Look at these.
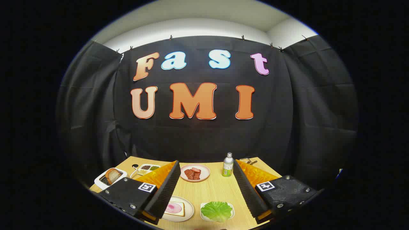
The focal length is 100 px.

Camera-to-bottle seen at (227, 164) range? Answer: Along the camera's viewing axis, the bottle seen at (227, 164) is 56.2 cm out.
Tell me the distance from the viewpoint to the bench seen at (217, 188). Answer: Along the camera's viewing axis, the bench seen at (217, 188) is 46.0 cm out.
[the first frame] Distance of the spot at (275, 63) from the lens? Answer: From the lens, the spot at (275, 63) is about 77.1 cm away.
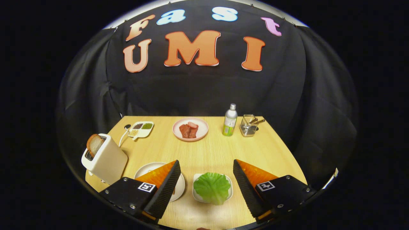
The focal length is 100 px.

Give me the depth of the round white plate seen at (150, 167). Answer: By my estimate, the round white plate seen at (150, 167) is 33.7 cm from the camera.
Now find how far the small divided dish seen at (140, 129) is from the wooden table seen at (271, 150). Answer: The small divided dish seen at (140, 129) lies at a distance from the wooden table seen at (271, 150) of about 78.0 cm.
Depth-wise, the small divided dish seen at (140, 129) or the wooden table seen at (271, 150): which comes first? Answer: Looking at the small divided dish seen at (140, 129) and the wooden table seen at (271, 150), the camera sits closer to the wooden table.
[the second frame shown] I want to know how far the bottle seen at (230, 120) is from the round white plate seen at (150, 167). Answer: The bottle seen at (230, 120) and the round white plate seen at (150, 167) are 45.1 cm apart.
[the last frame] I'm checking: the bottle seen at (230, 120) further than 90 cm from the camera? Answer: No
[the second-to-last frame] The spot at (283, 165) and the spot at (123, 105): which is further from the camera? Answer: Comparing the spot at (123, 105) and the spot at (283, 165), the more distant object is the spot at (123, 105).
